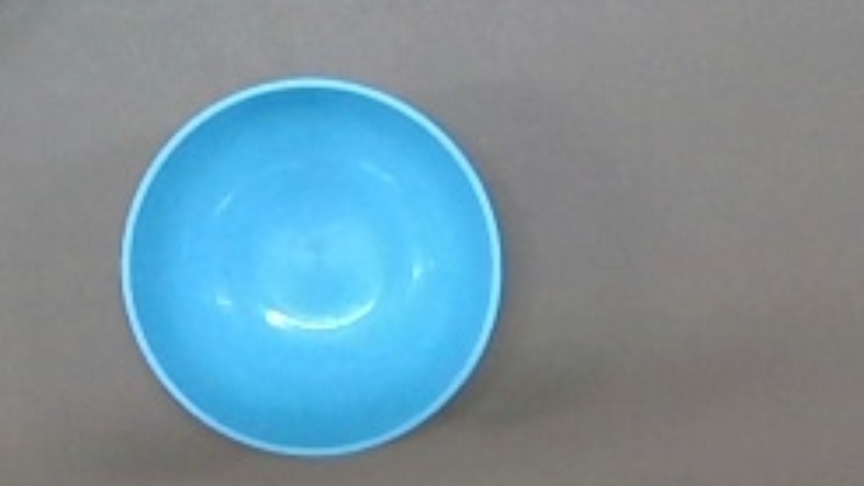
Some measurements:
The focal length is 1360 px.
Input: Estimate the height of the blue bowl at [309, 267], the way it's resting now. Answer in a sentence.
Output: It stands 48 mm high.
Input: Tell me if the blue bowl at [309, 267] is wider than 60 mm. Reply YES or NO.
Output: YES
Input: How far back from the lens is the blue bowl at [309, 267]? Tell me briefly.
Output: Roughly 516 mm from the viewpoint.
